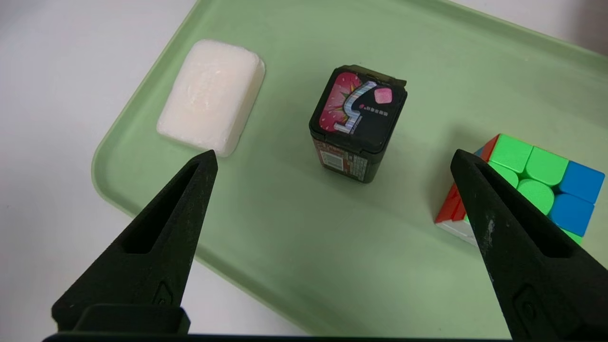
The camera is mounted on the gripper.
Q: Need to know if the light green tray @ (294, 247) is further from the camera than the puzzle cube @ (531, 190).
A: Yes
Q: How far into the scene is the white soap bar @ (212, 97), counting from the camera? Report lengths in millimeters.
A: 232
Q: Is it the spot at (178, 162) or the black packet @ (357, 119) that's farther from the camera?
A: spot at (178, 162)
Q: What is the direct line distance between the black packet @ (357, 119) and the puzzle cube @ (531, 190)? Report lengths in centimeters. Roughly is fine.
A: 10
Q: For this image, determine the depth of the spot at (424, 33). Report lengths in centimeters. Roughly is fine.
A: 25
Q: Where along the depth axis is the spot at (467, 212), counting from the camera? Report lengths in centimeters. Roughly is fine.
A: 11
